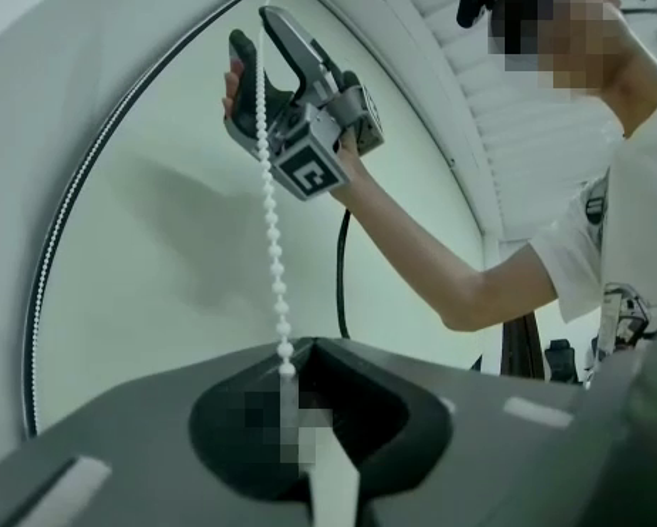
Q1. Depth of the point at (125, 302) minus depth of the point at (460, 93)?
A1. -90.0 cm.

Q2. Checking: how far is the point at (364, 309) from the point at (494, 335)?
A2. 255.4 cm.

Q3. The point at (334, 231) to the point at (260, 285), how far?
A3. 19.7 cm.

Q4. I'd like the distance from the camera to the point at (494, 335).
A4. 213.3 cm.

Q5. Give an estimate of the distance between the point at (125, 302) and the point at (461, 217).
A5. 192.1 cm.

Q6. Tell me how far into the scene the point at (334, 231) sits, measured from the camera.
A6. 43.9 cm.

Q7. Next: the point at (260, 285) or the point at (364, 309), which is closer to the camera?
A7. The point at (260, 285).

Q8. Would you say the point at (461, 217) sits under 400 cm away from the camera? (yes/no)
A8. Yes.

